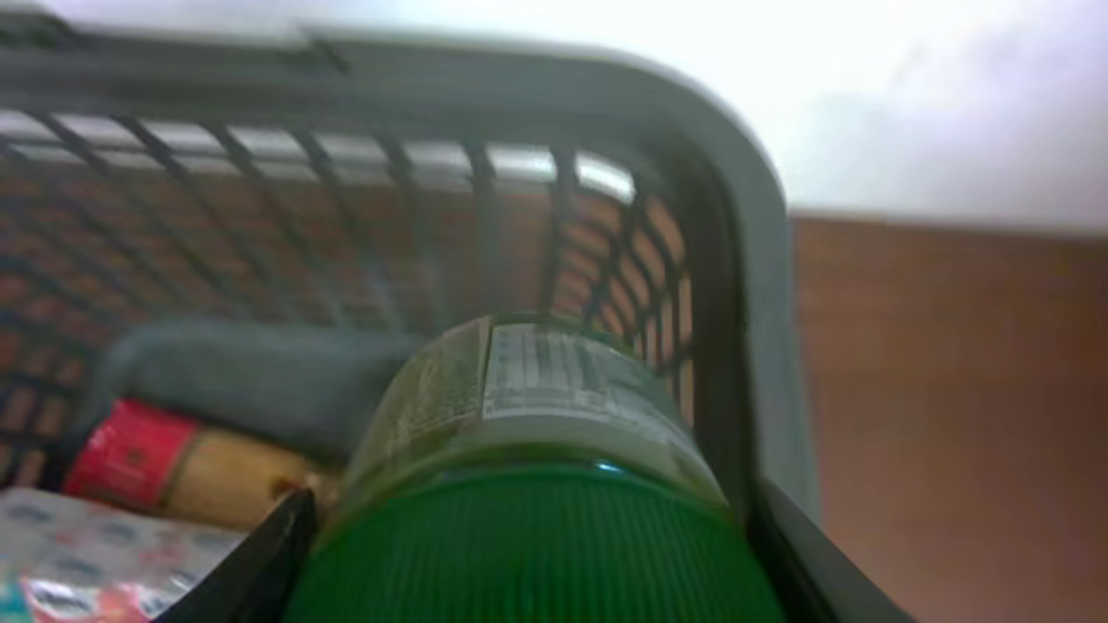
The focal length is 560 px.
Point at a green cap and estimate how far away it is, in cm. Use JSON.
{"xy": [541, 542], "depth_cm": 6.0}
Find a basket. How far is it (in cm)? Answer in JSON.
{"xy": [352, 191], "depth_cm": 26.9}
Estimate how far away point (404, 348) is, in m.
0.425
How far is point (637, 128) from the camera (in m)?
0.213
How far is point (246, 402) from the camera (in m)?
0.406
